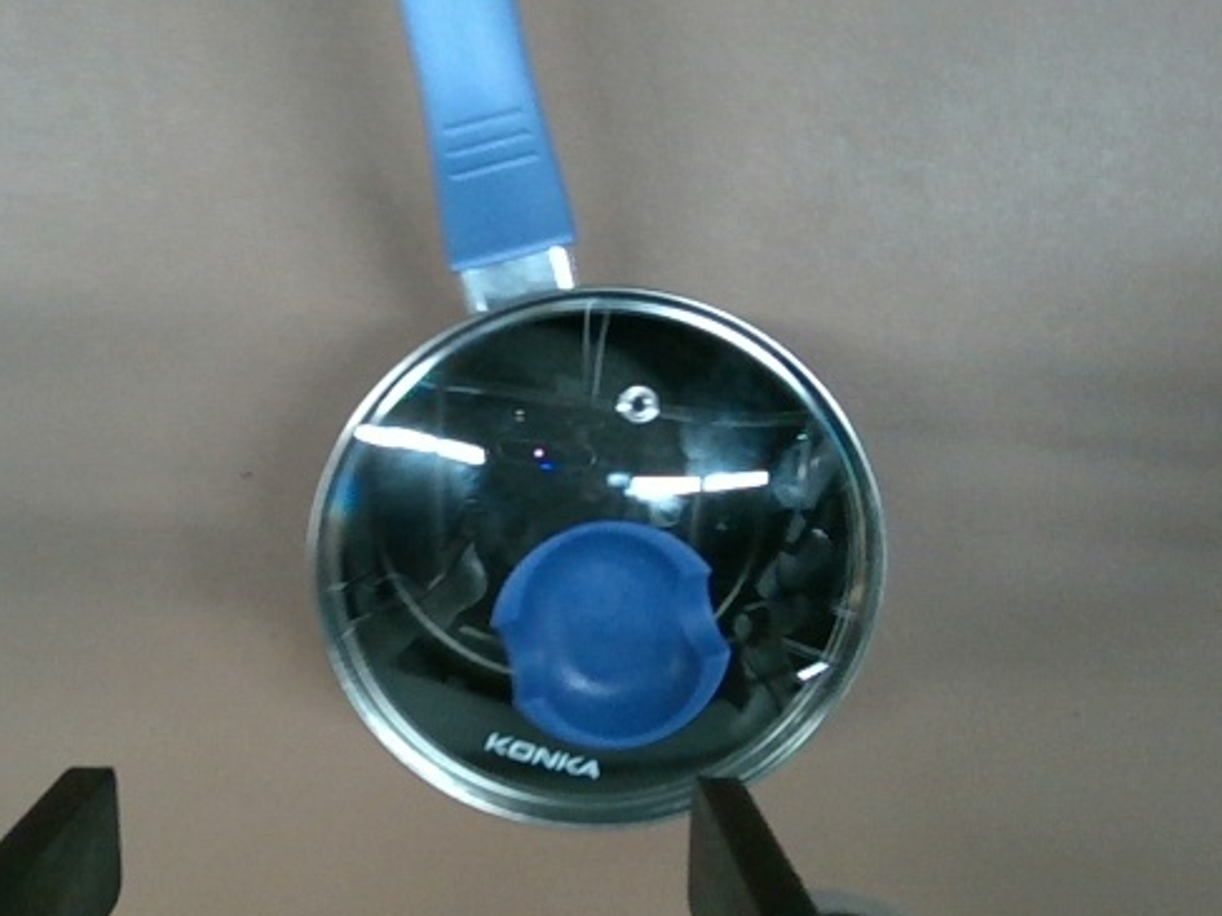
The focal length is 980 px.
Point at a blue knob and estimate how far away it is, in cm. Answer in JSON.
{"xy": [600, 616], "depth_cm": 25.1}
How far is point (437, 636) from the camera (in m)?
0.311
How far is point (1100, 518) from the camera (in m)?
0.372
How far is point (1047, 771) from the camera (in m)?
0.396
